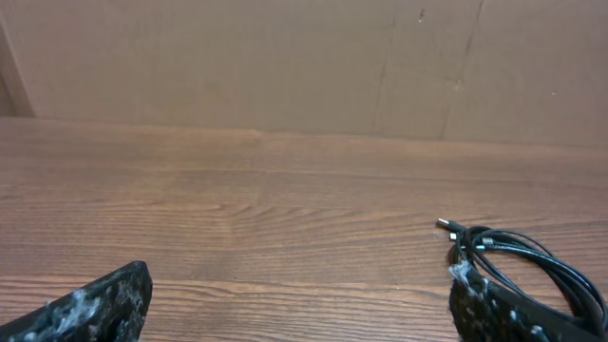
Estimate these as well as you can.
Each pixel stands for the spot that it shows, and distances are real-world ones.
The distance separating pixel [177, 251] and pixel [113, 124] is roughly 396 millimetres.
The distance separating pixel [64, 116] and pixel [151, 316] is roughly 517 millimetres.
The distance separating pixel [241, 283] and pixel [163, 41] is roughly 437 millimetres.
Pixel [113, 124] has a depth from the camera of 591 millimetres.
